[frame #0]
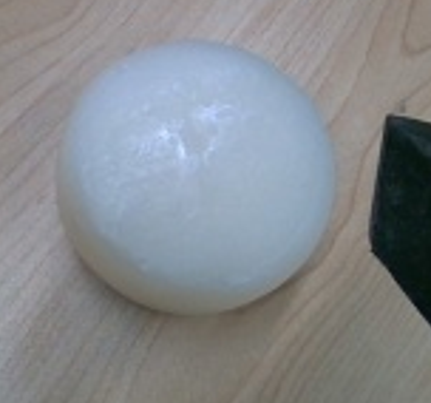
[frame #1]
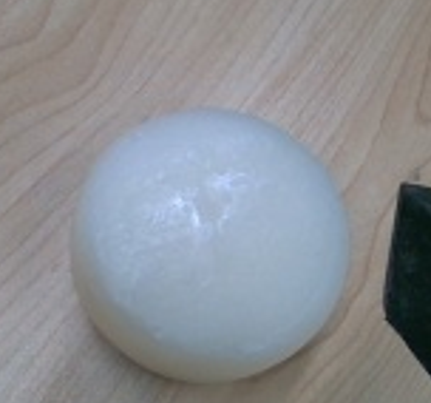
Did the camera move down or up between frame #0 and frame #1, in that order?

Up

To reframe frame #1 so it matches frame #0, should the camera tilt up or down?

Down

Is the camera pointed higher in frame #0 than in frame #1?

No

